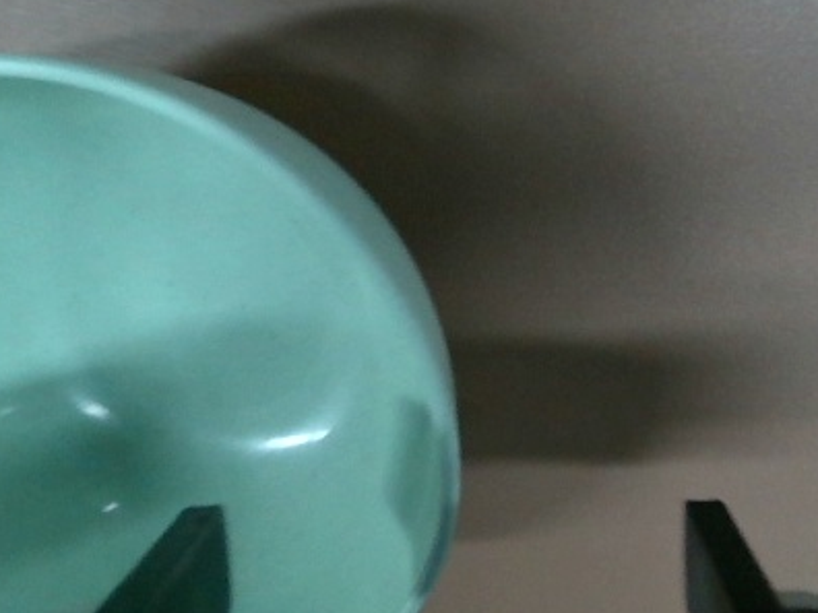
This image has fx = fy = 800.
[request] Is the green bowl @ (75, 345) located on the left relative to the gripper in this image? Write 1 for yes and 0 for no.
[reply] 1
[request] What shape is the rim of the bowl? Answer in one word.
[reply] Round
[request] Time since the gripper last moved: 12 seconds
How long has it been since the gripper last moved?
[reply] It has been 12 seconds since the gripper last moved.
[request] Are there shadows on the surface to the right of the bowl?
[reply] Yes, there are dark shadows on the surface to the right of the bowl.
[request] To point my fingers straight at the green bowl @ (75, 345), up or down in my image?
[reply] Move the hand up.
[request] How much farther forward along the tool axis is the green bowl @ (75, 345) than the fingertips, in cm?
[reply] Approximately 3.1 centimeters.
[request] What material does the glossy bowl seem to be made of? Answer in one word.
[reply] Plastic
